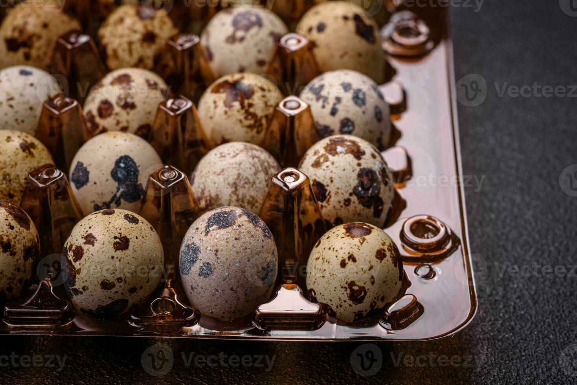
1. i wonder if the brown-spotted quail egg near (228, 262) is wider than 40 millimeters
nope
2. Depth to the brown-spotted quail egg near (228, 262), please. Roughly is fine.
28 centimeters
